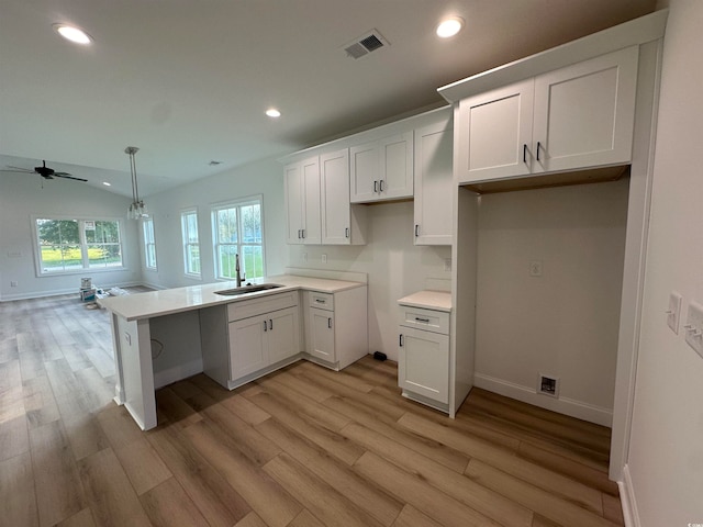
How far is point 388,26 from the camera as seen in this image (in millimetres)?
1699

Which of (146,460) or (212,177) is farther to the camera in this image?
(212,177)

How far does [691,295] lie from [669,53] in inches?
46.0

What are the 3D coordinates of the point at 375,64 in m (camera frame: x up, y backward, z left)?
(1.47, -2.07, -0.17)

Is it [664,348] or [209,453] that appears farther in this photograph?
[209,453]

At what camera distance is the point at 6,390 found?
2695mm

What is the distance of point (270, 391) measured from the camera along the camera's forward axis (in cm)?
264

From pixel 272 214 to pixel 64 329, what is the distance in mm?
3866

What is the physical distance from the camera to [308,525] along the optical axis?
141cm

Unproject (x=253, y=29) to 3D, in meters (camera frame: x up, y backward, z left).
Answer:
(1.42, -1.71, 0.60)

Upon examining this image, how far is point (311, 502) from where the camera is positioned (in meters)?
1.54

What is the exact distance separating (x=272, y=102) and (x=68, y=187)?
8.30 m

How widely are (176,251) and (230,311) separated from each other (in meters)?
5.50

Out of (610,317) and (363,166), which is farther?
(363,166)

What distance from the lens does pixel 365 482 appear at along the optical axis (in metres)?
1.65

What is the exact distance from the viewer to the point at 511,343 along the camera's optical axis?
2.43m

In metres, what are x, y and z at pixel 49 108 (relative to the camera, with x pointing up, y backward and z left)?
(1.48, -2.68, 2.87)

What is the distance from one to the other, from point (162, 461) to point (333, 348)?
1590 mm

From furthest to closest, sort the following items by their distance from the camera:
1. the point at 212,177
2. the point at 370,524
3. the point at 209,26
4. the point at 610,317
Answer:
1. the point at 212,177
2. the point at 610,317
3. the point at 209,26
4. the point at 370,524

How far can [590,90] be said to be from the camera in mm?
1568

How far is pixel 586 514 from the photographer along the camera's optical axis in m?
1.43

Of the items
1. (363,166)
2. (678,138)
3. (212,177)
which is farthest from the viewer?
(212,177)

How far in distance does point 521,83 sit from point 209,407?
11.0 feet
